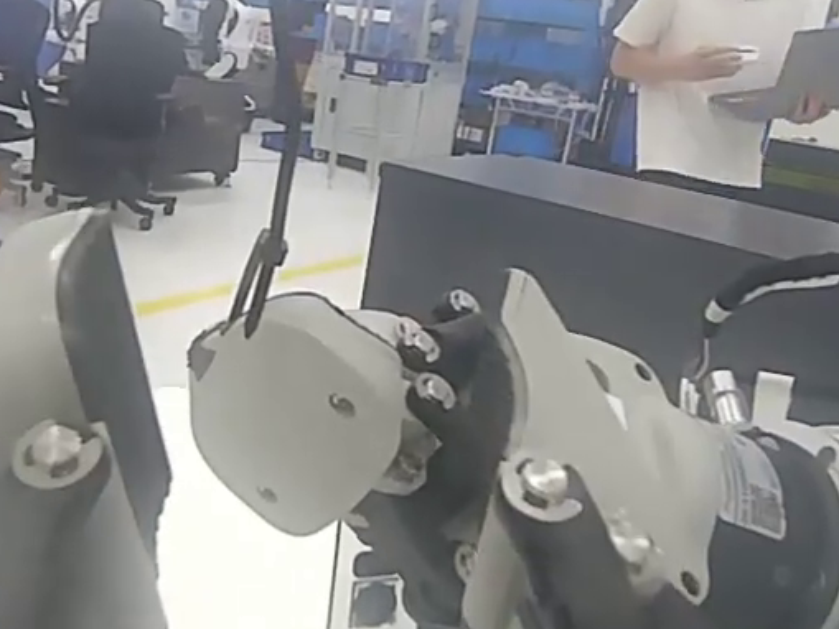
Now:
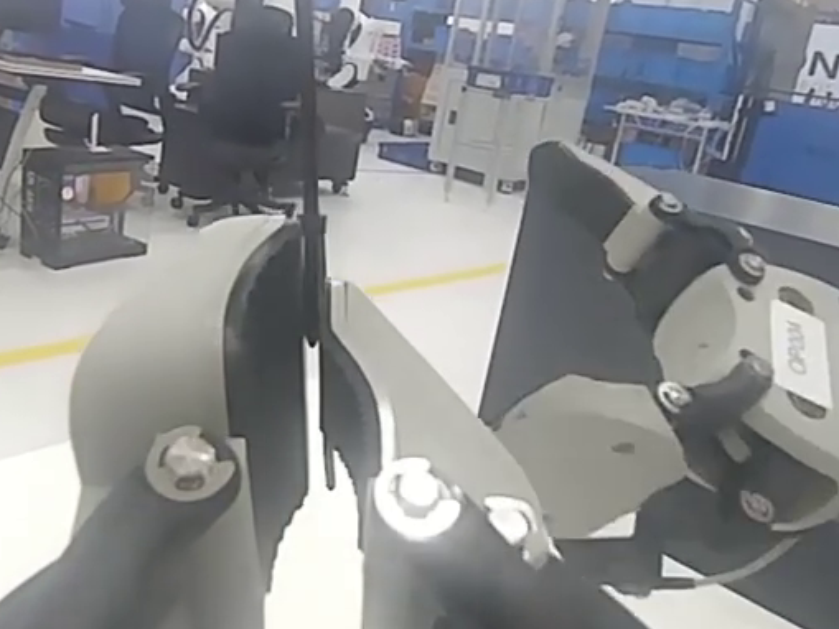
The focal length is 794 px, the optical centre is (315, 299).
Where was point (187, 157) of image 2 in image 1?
[60, 153]
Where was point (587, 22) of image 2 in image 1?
[460, 8]
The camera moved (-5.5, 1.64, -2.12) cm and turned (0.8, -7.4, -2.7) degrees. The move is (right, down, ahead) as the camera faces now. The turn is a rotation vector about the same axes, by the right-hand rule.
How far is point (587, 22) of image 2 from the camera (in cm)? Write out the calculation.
Match in image 1: (460, 8)
Lens distortion: small
Corrected for the turn = (460, 8) rotated by (-0.8, 7.4, 2.7) degrees = (582, 21)
Disparity in x = 582 - 587 = -5 px, too small to triangulate
Depth ~ 540.2 cm
